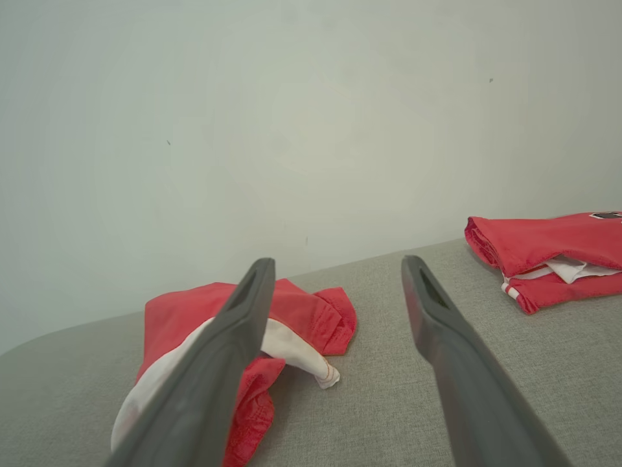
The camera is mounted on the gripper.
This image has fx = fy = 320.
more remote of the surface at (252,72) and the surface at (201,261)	The surface at (201,261).
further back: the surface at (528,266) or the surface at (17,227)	The surface at (17,227).
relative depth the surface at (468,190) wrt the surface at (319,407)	32.9 centimeters.
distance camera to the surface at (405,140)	55.5 centimeters.
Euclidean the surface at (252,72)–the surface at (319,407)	52.9 centimeters.
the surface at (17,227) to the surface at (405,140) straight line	82.3 centimeters.
